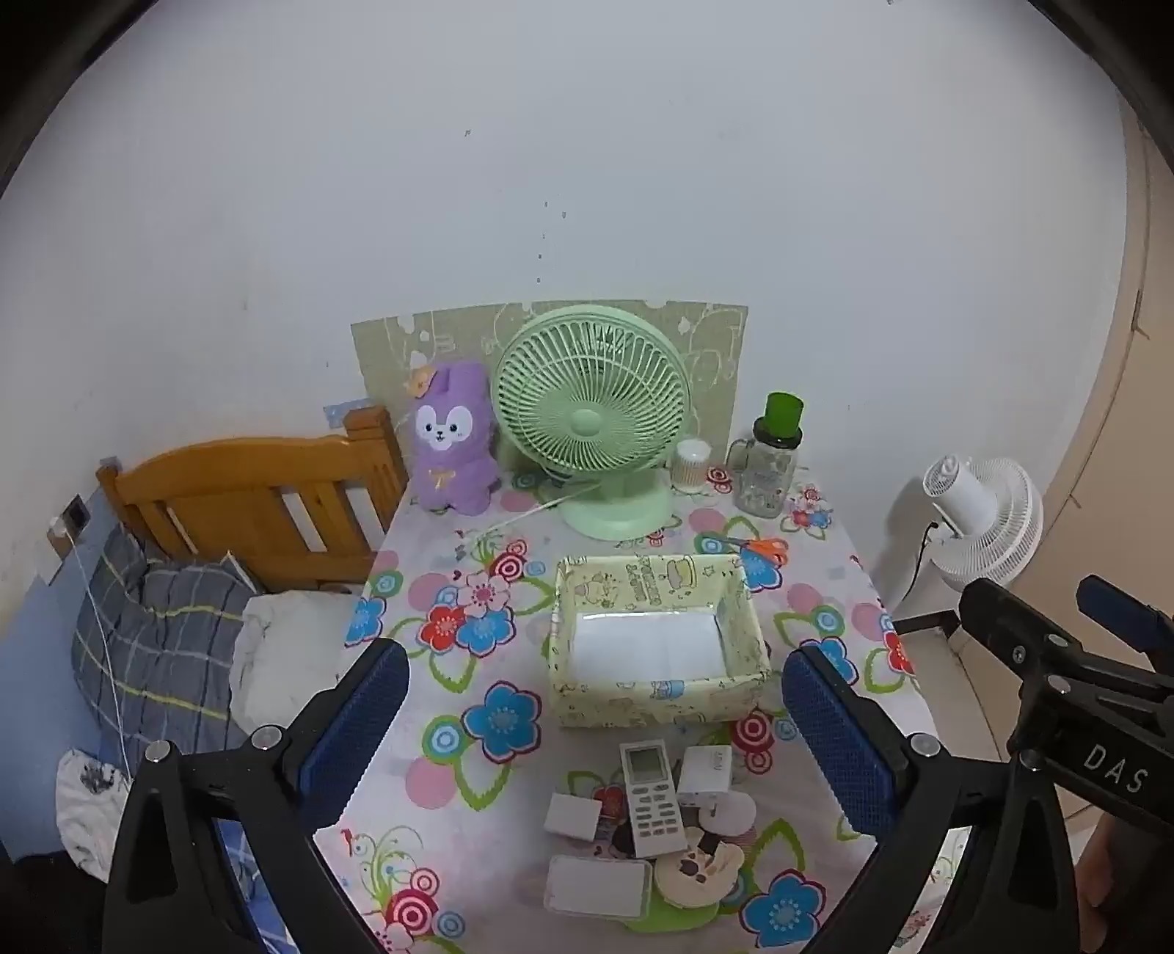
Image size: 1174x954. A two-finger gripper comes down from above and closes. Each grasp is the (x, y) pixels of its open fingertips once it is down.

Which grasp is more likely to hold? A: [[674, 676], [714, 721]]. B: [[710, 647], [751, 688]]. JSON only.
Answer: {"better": "A", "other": "too_narrow"}

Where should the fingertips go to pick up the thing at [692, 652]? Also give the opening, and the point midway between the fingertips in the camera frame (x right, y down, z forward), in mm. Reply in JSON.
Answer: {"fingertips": [[628, 677], [629, 728]], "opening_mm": 50, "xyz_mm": [32, 166, 373]}

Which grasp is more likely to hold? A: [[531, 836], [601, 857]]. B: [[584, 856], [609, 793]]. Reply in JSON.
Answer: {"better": "B", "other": "slips"}

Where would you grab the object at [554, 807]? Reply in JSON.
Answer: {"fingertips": [[539, 811], [609, 827]]}

